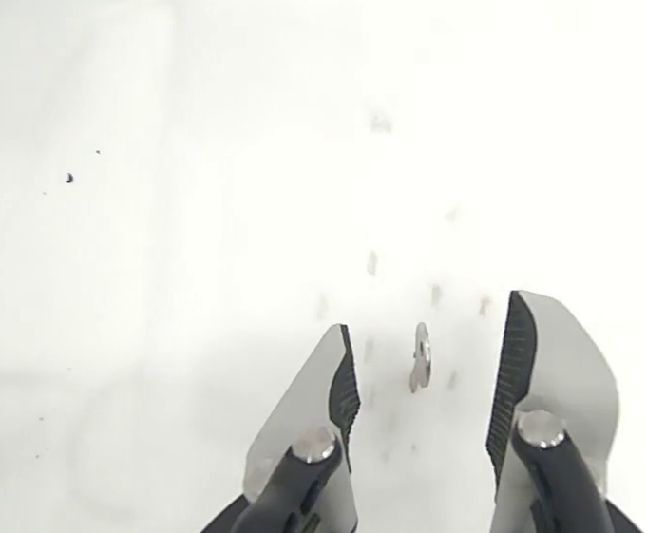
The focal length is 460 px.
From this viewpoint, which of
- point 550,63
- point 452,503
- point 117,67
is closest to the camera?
point 452,503

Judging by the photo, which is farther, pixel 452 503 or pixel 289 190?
pixel 289 190

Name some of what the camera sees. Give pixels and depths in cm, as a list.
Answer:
- tabletop [75,179]: 18.2 cm
- small silver key [422,354]: 14.8 cm

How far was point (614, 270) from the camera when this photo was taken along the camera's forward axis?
143 mm

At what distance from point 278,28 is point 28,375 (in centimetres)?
15.6

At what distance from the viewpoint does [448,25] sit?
0.169m

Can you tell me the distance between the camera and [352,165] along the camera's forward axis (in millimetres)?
165

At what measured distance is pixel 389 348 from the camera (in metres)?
0.151

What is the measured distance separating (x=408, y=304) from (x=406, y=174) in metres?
0.046

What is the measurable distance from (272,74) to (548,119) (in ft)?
0.330

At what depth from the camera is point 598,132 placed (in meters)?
0.153

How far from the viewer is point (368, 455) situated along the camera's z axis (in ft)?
0.479

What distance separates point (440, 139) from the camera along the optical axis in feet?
0.530

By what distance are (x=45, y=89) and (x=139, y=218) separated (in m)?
0.066

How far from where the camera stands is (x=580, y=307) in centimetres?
14.3

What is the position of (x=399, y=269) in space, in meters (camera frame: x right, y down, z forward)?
(0.026, 0.000, 0.155)

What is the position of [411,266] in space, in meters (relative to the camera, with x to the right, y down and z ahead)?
(0.030, -0.001, 0.155)

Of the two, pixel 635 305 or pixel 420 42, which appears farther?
pixel 420 42
